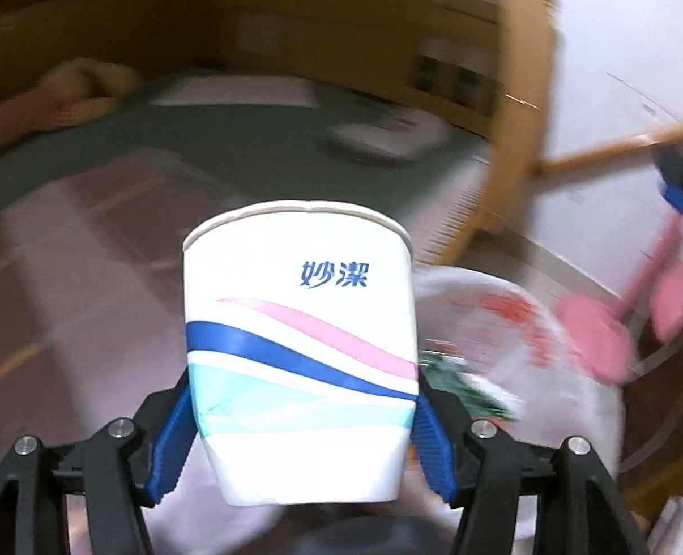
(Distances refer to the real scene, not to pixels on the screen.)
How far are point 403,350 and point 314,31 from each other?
1.428 metres

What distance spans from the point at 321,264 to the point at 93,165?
72.9 centimetres

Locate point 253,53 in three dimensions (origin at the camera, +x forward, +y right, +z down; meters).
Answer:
(1.323, -0.376, -1.031)

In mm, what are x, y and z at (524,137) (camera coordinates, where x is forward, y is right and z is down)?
(562, 357, -262)

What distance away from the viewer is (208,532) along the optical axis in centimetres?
22.5

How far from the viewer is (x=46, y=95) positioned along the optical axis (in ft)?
2.180

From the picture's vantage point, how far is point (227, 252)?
3.91 inches

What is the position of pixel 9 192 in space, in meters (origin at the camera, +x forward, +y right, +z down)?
(0.463, -0.689, -0.181)

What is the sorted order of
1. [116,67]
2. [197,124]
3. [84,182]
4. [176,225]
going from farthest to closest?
1. [116,67]
2. [197,124]
3. [84,182]
4. [176,225]

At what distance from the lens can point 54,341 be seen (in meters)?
0.284

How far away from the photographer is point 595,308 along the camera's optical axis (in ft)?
3.333

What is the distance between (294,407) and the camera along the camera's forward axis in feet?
0.294

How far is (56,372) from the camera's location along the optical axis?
259mm

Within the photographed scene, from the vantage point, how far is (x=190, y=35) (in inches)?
49.04

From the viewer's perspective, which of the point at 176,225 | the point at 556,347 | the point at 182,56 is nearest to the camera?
the point at 556,347

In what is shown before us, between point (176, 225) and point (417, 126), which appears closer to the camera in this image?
point (176, 225)

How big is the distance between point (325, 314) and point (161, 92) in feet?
4.196

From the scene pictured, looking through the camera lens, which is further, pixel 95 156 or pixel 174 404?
pixel 95 156

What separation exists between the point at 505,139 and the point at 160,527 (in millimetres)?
765

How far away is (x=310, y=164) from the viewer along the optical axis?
0.671 meters

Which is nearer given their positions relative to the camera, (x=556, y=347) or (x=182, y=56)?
(x=556, y=347)

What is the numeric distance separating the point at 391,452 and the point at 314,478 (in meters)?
0.023

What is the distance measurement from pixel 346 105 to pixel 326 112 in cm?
13.3
